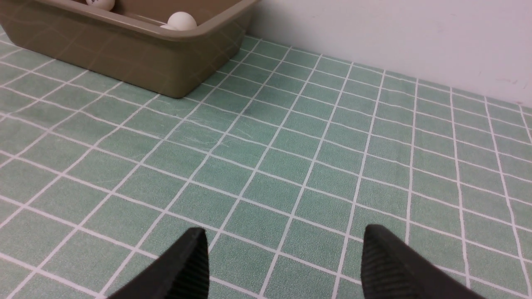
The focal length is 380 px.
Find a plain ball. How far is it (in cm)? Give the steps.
Pixel: (181, 21)
Endpoints: (168, 21), (195, 21)
Size in pixels = 195 - 168 = 27 px
Physical size ≈ 3.6 cm
Distance from the camera = focal length × physical size / size in pixels = 380 × 3.6 / 27 = 50.7 cm
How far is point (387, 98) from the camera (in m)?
0.50
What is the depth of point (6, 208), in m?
0.28
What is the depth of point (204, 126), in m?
0.40
